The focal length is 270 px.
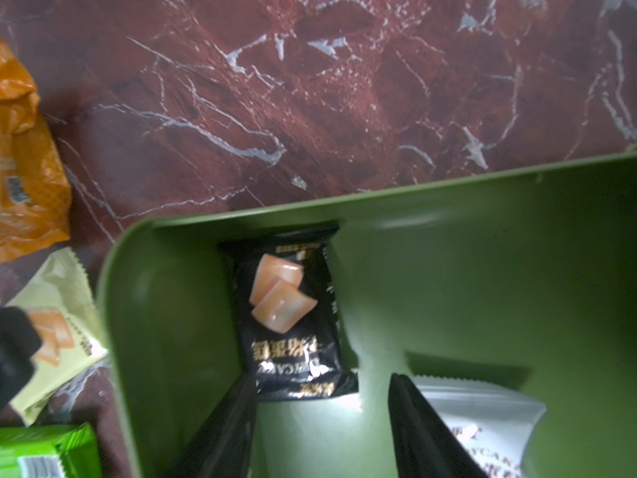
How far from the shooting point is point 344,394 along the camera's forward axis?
0.394 ft

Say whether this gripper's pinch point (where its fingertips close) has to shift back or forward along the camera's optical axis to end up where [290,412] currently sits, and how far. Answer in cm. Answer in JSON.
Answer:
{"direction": "forward", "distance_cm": 3.9}

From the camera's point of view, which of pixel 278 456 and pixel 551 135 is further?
pixel 278 456

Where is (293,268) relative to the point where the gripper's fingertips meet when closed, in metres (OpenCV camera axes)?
(-0.012, -0.038, 0.013)

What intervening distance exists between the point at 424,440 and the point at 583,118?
0.455 feet

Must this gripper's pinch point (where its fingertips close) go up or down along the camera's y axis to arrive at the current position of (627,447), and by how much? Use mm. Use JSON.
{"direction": "down", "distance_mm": 39}

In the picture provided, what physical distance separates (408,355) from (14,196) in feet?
0.62

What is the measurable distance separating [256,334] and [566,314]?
13.6cm

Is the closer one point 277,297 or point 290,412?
point 277,297

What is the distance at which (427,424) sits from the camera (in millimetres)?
70

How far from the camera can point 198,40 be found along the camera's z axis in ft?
0.41

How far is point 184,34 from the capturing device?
0.12 m

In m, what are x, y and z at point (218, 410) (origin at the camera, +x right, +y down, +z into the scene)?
(-0.028, 0.045, 0.076)

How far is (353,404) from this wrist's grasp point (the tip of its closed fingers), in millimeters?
47

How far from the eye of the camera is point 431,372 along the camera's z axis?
126 mm

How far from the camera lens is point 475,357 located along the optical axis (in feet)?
0.40

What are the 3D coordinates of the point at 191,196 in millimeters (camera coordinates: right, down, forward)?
(-62, -19, 132)

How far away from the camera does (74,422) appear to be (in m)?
0.15

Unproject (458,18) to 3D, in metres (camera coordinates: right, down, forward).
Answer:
(0.061, -0.089, 0.114)

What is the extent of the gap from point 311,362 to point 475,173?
10.7cm

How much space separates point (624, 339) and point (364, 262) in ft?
0.39

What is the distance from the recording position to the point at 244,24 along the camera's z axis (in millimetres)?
121

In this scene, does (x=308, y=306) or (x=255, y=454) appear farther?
(x=255, y=454)

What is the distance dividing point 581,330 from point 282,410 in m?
0.14

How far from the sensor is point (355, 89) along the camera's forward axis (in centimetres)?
12.0
